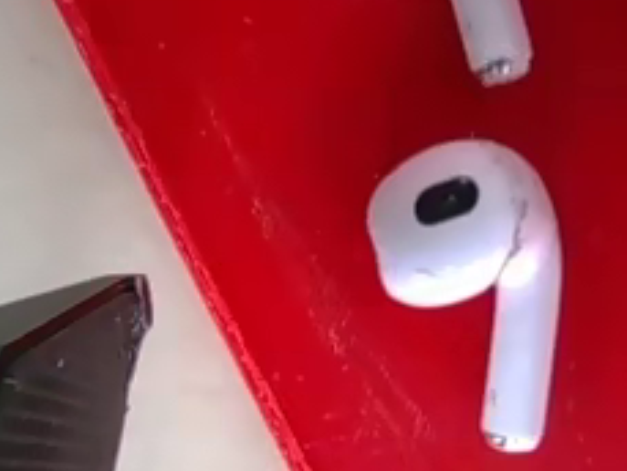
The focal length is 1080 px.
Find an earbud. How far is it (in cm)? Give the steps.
Location: (464, 220)
Edges: (440, 145), (525, 451)
Span in pixels = √((525 − 440)² + (451 − 145)²) = 318 px
True span ≈ 3.4 cm
Depth = focal length × true span / span in pixels = 1080 × 3.4 / 318 = 11.5 cm
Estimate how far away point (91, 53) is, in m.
0.116
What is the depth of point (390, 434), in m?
0.122
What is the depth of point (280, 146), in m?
0.118
